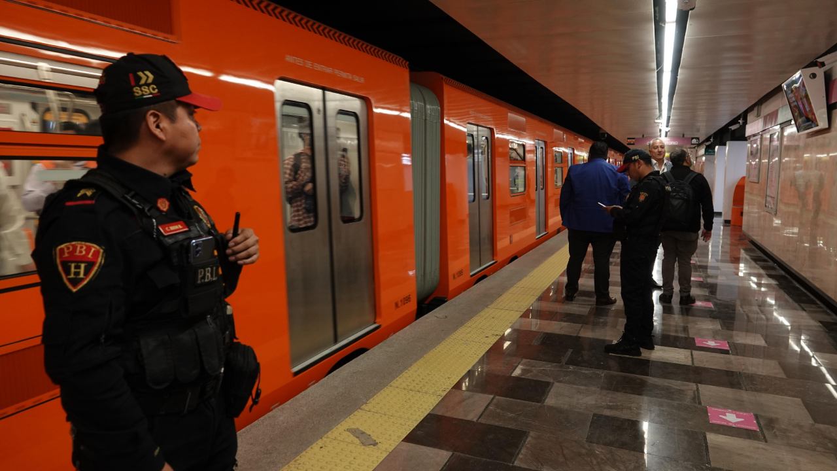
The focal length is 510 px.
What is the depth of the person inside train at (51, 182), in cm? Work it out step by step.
Endpoints: (30, 212), (90, 161)
True size ≈ 30.1 cm
Size in pixels = √((90 - 30)² + (212 - 161)²) = 79 px
Depth = focal length × true size / size in pixels = 510 × 30.1 / 79 = 194.3 cm
